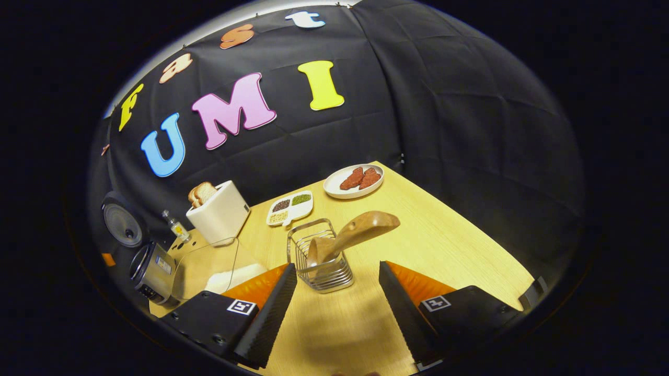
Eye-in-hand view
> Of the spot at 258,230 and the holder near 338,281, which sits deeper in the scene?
The spot at 258,230.
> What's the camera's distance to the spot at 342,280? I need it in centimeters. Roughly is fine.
21 centimeters.
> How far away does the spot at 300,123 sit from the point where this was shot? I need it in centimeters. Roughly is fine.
66 centimeters.
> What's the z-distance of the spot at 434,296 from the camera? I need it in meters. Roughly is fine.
0.07 meters.
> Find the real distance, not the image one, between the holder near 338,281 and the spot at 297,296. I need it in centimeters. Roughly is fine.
9 centimeters.
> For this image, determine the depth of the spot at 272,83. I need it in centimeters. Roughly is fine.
54 centimeters.
